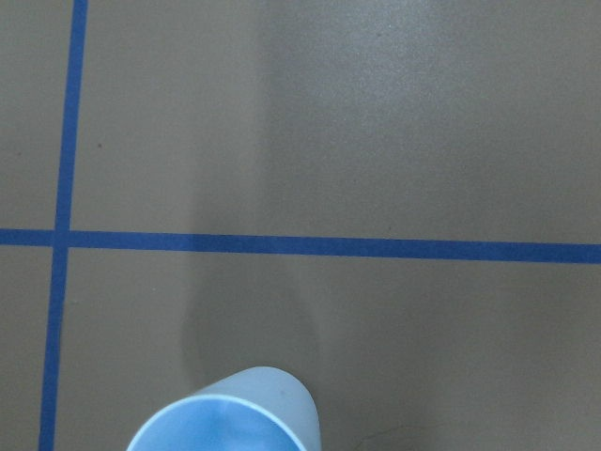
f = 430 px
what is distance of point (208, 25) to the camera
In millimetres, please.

Approximately 259 millimeters.

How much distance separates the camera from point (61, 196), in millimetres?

Approximately 263 millimeters.

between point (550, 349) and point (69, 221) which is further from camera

Point (69, 221).

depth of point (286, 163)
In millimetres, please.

Approximately 247 millimeters.

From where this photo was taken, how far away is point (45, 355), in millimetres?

Approximately 258 millimeters.

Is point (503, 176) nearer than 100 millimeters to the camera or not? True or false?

False.

